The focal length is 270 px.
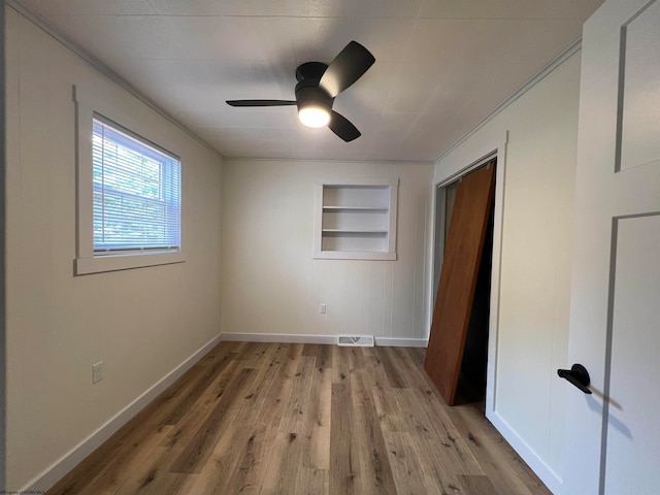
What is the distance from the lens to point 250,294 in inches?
138

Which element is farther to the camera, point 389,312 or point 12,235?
point 389,312

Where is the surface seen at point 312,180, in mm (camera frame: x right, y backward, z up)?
(-219, -3441, 857)

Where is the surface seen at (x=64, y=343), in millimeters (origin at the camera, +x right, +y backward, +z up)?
(-1459, -1467, -530)

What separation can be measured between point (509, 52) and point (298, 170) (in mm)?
2441

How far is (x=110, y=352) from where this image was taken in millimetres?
1782

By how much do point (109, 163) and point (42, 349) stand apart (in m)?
1.14

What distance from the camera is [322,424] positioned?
1.95 m

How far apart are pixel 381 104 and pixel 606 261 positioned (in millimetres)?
1688

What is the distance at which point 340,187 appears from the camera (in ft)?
11.7

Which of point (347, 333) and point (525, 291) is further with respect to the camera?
point (347, 333)

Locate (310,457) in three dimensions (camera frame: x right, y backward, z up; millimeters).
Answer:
(-118, -1648, -1296)

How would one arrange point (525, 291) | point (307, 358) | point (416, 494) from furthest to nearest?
point (307, 358)
point (525, 291)
point (416, 494)

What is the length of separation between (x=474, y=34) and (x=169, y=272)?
271cm

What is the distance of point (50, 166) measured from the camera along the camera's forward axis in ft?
4.48

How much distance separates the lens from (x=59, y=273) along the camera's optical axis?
1.43 meters

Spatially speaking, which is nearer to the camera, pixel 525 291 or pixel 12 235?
pixel 12 235

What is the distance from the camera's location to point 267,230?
3.48 metres

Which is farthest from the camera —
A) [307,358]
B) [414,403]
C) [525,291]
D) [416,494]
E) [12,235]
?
[307,358]

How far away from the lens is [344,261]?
3.47m

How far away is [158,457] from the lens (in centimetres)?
163

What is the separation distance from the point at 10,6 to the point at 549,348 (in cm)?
314

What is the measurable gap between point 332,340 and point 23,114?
3.24 m
